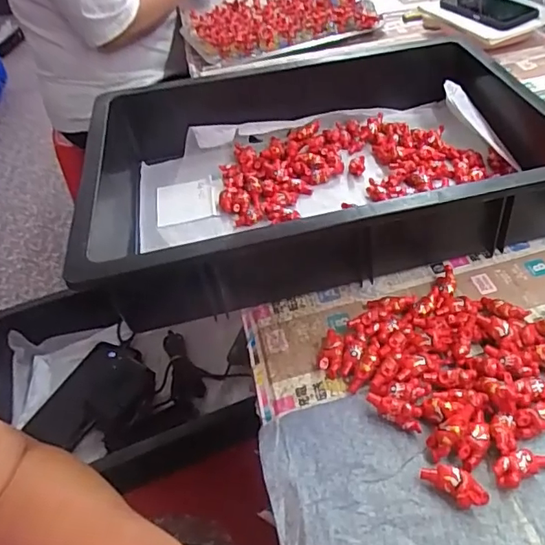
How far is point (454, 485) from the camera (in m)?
0.32
